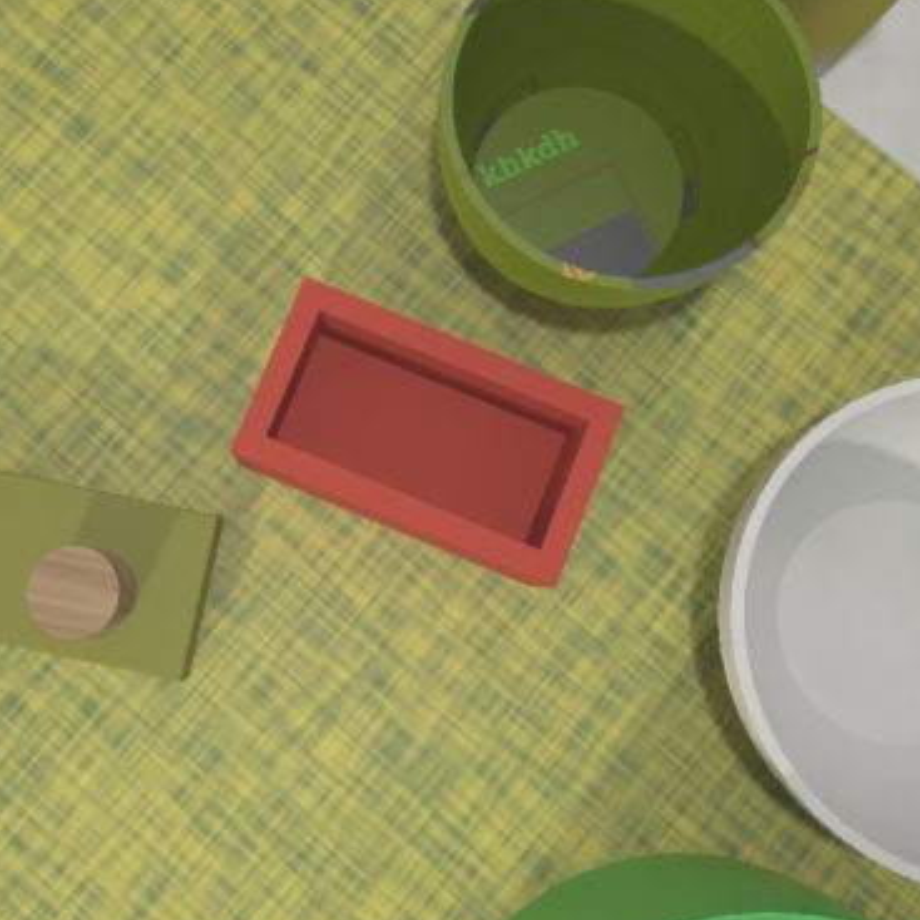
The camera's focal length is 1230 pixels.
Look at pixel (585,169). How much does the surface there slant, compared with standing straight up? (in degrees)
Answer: 90
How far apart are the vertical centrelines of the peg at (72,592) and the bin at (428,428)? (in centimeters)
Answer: 9.0
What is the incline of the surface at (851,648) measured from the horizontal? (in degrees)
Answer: 0
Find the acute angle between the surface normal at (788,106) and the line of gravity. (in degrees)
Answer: 87
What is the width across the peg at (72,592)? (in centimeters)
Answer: 2.1
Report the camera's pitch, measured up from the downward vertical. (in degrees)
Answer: 8
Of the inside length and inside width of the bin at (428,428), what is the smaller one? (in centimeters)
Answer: 3.3
